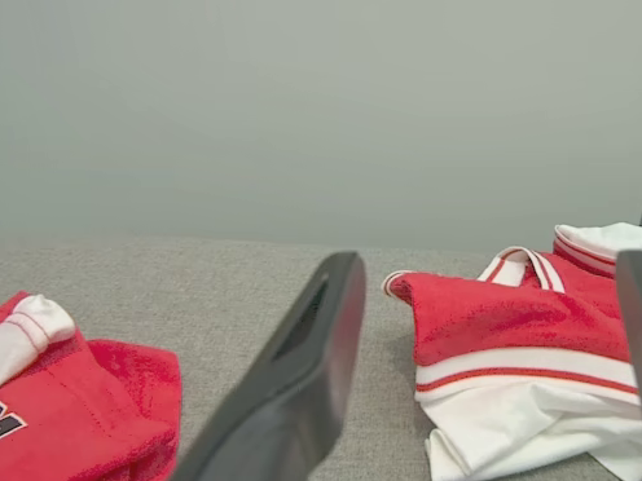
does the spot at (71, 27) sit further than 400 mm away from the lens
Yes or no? Yes
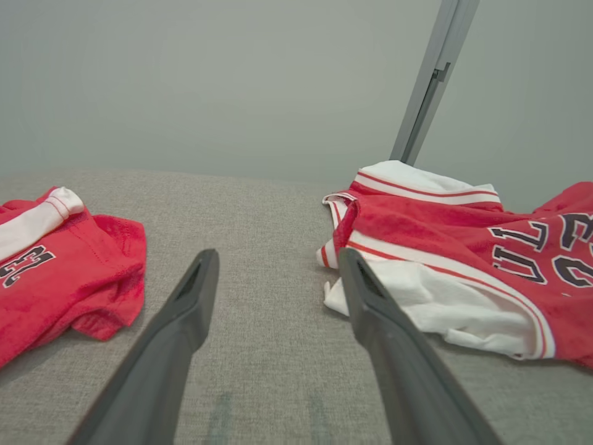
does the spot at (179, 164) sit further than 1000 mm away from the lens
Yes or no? No
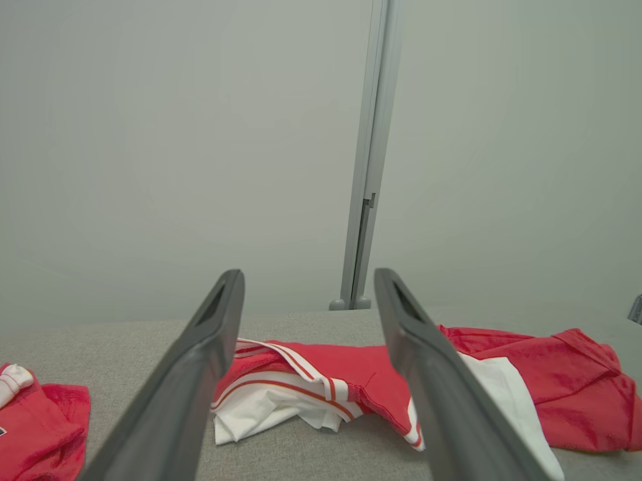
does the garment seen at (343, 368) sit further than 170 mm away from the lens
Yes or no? Yes
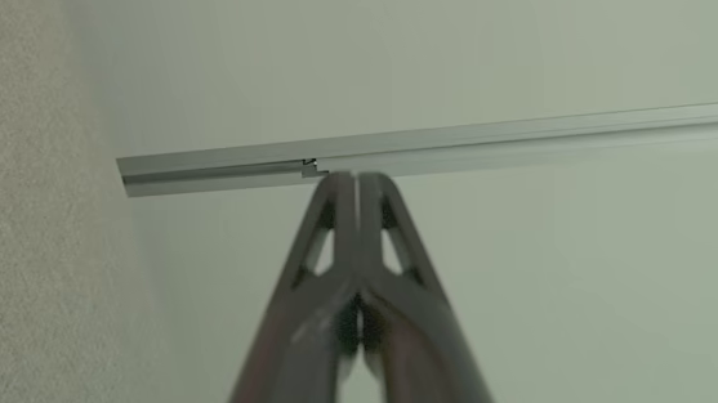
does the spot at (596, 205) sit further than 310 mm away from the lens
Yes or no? Yes
